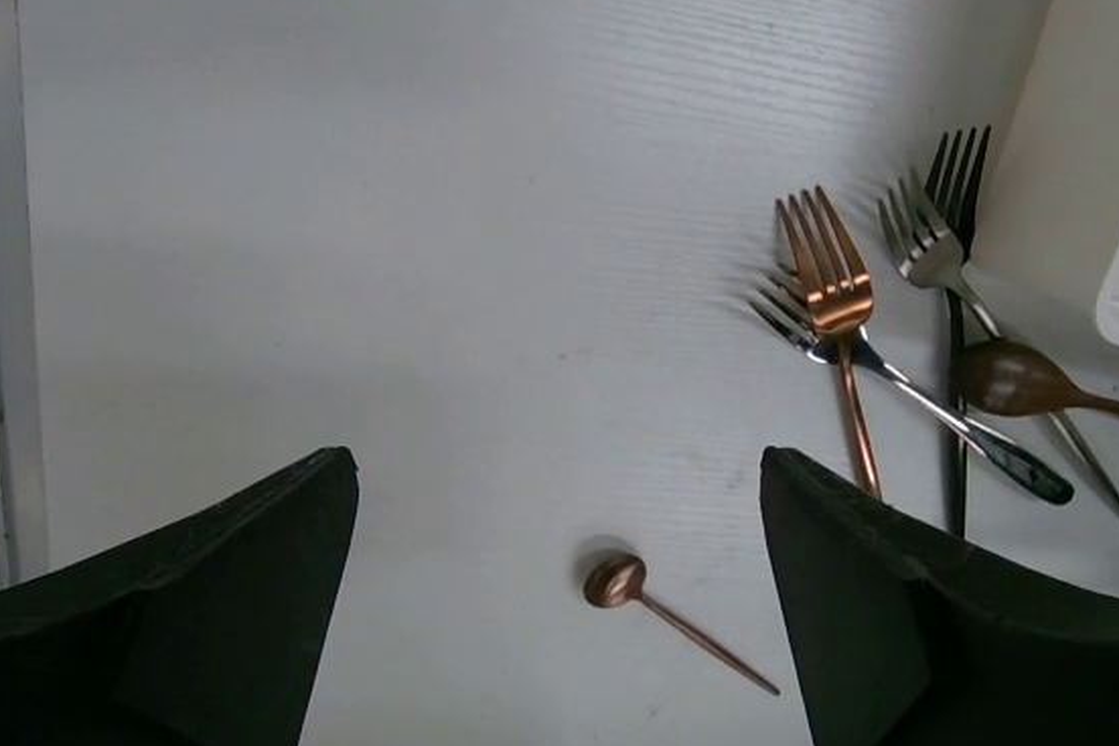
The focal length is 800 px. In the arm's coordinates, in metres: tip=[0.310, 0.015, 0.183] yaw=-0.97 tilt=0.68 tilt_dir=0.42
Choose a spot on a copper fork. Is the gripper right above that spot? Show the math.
Copper fork: at (828, 260)
Where the gripper would land: (509, 323)
Offset right in the picture ~ 0.129 m
Offset up in the picture ~ 0.023 m
Picture right, in the arm's axes = (cos(yaw), sin(yaw)) = (cos(-0.97), sin(-0.97)) = (0.565, -0.825)
Picture up, in the arm's axes = (-sin(yaw), cos(yaw)) = (0.825, 0.565)
Move = offset right * picture right + offset up * picture up = 0.129 * (0.565, -0.825) + 0.023 * (0.825, 0.565) = (0.092, -0.093) m
Target = tip + move = (0.310, 0.015) + (0.092, -0.093) = (0.402, -0.078) m
Distance to move = sqrt(0.092**2 + (-0.093)**2) = 0.131 m
Lined up (within 0.02 m)? 0.131 >= 0.02, so no
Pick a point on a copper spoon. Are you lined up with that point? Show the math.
Copper spoon: at (615, 580)
Where the gripper would land: (509, 323)
Offset right in the picture ~ 0.041 m
Offset up in the picture ~ -0.113 m
Picture right, in the arm's axes = (cos(yaw), sin(yaw)) = (cos(-0.97), sin(-0.97)) = (0.565, -0.825)
Picture up, in the arm's axes = (-sin(yaw), cos(yaw)) = (0.825, 0.565)
Move = offset right * picture right + offset up * picture up = 0.041 * (0.565, -0.825) + (-0.113) * (0.825, 0.565) = (-0.070, -0.098) m
Target = tip + move = (0.310, 0.015) + (-0.070, -0.098) = (0.240, -0.083) m
Distance to move = sqrt((-0.070)**2 + (-0.098)**2) = 0.120 m
Lined up (within 0.02 m)? 0.120 >= 0.02, so no
